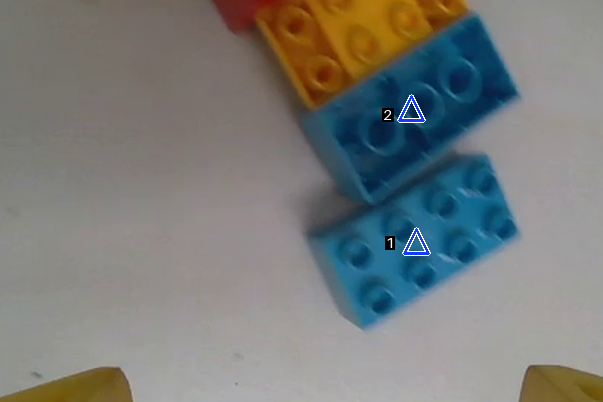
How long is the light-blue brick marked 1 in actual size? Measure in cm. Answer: Approx. 6.4 cm.
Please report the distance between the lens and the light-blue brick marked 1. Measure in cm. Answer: Approx. 18.2 cm.
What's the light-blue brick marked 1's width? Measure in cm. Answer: Approx. 3.1 cm.
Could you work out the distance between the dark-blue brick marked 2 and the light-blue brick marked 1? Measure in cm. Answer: Approx. 4.2 cm.
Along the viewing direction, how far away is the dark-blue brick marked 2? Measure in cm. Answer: Approx. 18.1 cm.
